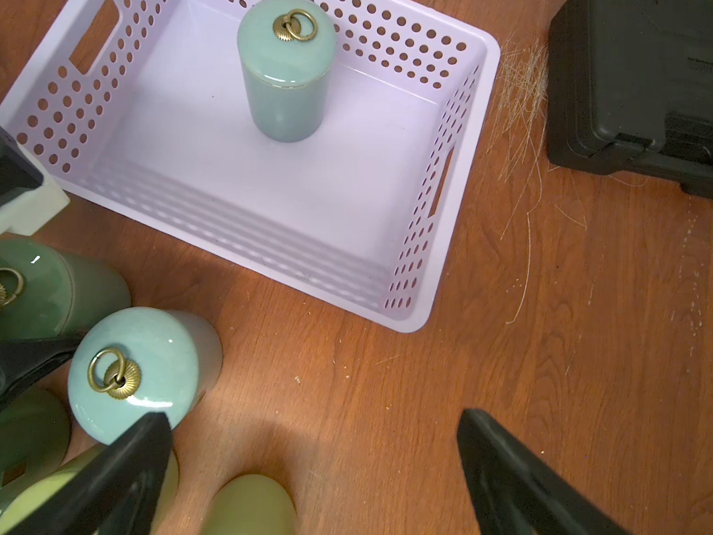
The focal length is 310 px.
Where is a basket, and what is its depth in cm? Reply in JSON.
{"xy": [332, 211], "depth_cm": 31.1}
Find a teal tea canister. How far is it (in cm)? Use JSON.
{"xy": [286, 39], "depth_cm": 23.6}
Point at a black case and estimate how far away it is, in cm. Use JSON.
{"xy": [660, 56], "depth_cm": 30.6}
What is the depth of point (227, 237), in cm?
29.8
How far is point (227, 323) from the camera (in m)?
0.286
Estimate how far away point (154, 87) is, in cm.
32.0
